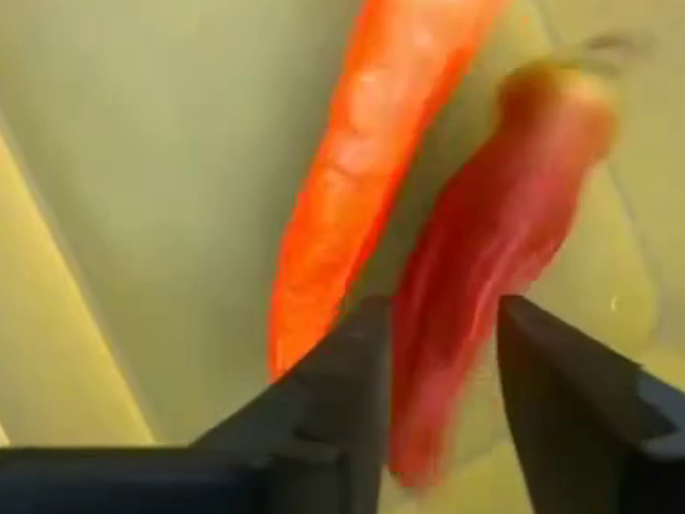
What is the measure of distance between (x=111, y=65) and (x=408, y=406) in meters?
0.127

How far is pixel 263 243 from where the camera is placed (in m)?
0.182

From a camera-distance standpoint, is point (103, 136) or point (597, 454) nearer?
point (597, 454)

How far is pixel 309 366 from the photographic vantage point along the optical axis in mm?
77

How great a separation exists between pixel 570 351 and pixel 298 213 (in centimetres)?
9.6

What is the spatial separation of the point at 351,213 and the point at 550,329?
0.265ft

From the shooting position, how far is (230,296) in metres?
0.181

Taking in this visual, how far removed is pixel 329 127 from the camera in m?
0.163

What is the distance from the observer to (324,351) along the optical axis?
3.22 inches

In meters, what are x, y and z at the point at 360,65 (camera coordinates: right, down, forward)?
(0.005, -0.052, 0.160)

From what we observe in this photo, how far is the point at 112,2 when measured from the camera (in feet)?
0.576

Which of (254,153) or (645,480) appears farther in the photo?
(254,153)

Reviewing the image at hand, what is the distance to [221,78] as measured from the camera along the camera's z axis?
180 millimetres

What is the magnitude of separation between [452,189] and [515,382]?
82mm

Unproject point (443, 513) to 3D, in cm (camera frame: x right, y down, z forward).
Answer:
(2.9, 7.3, 17.1)

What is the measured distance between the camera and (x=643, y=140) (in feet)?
0.579

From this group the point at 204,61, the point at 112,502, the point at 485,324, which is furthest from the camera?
the point at 204,61

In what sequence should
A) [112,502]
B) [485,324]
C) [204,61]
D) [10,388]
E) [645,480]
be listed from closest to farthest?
[112,502] → [645,480] → [10,388] → [485,324] → [204,61]

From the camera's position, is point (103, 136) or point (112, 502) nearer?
point (112, 502)

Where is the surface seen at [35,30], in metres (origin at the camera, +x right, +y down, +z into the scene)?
(-0.086, -0.064, 0.172)

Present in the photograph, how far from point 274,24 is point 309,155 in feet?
0.136

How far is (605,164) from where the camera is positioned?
7.72 inches

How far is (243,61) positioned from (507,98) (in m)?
0.080
